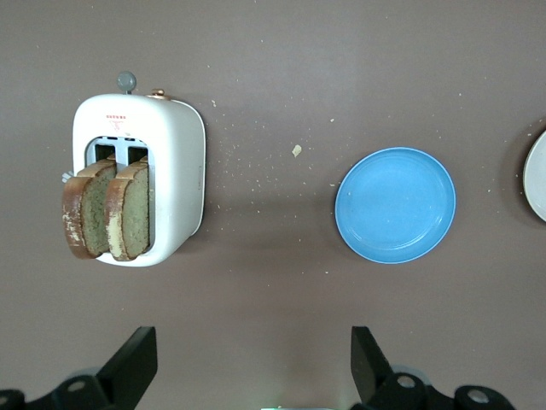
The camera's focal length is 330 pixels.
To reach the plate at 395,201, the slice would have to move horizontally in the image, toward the right.
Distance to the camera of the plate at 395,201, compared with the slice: farther.
